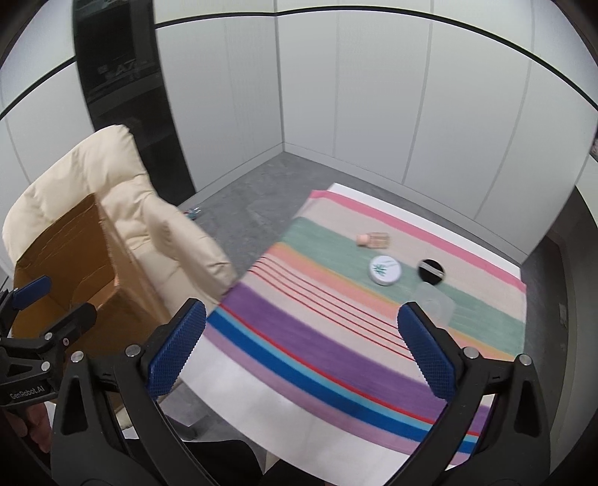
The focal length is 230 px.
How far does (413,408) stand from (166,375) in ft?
1.069

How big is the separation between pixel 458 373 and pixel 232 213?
1208 mm

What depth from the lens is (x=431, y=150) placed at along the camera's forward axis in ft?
3.096

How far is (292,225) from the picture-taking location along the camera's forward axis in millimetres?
470

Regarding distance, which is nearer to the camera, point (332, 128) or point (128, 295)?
point (128, 295)

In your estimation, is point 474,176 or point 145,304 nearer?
point 145,304

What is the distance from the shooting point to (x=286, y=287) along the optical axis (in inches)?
14.62

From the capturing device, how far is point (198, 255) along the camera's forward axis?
13.95 inches

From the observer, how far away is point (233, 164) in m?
1.314

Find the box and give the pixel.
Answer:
(75, 269)

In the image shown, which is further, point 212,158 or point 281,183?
point 281,183

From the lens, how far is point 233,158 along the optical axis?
129.3 cm

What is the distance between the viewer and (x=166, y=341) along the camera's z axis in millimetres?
69

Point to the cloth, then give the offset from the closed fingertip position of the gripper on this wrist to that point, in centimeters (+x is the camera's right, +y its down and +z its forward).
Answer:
(299, 337), offset (-0.1, 11.1, 18.5)

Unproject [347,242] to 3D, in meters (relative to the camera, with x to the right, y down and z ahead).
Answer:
(0.091, 0.013, 0.434)

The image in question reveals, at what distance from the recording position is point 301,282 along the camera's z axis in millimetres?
379

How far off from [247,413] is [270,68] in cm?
153.8

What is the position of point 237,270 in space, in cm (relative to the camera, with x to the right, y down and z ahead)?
(-26.4, 14.5, 93.9)

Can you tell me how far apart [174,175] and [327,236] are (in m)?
0.955
